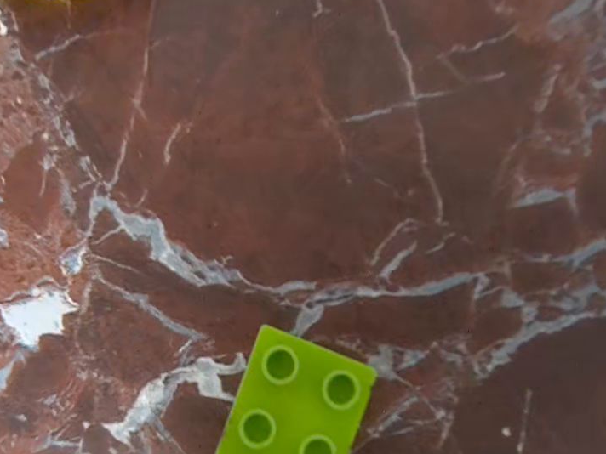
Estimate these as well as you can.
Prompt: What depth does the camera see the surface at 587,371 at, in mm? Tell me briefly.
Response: 160 mm, roughly.

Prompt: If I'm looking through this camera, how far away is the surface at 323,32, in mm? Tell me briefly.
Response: 172 mm or so.

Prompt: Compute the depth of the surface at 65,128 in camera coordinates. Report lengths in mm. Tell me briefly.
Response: Estimated at 164 mm.

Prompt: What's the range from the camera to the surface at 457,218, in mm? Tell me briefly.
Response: About 165 mm.

